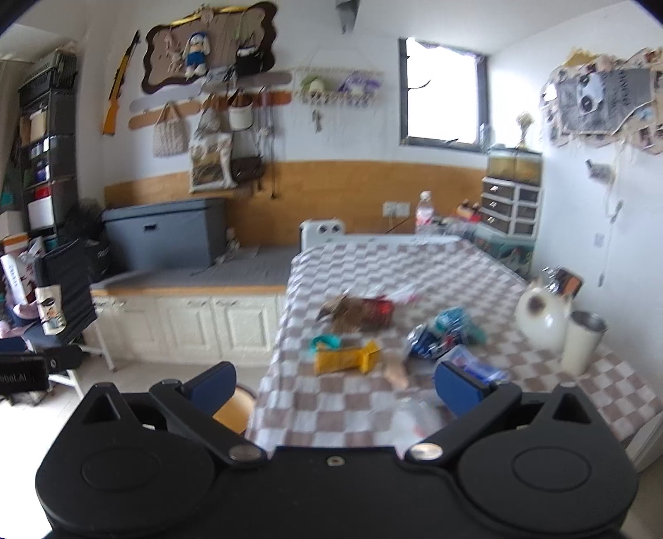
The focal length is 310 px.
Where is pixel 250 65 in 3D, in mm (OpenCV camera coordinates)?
(-528, -1326, 1438)

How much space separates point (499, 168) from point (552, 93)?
55.9 cm

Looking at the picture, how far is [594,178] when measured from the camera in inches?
36.89

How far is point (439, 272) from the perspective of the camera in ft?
3.049

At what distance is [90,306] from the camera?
4.268 feet

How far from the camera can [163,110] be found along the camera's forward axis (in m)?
1.553

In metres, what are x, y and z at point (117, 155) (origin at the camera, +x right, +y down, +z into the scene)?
(-1.584, -0.947, 1.641)

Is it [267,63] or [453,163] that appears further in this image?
[453,163]

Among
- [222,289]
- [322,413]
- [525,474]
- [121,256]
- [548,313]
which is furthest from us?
[121,256]

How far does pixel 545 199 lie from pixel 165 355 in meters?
2.325

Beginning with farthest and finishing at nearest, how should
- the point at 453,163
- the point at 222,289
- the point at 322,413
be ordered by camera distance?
the point at 453,163, the point at 222,289, the point at 322,413

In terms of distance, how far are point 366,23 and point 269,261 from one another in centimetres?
154.8

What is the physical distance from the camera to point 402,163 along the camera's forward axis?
181.2 cm

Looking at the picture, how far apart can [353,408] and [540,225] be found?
1.553 metres

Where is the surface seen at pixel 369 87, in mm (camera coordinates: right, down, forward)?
(183, -1205, 1568)

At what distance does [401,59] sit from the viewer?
1.549 metres

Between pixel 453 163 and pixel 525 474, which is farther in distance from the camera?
pixel 453 163

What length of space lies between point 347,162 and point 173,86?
130.9cm

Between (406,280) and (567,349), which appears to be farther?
(406,280)

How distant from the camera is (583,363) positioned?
0.415 meters

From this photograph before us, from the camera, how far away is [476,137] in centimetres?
183.0

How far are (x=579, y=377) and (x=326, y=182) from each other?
170.9 centimetres

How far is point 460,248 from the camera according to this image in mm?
1112
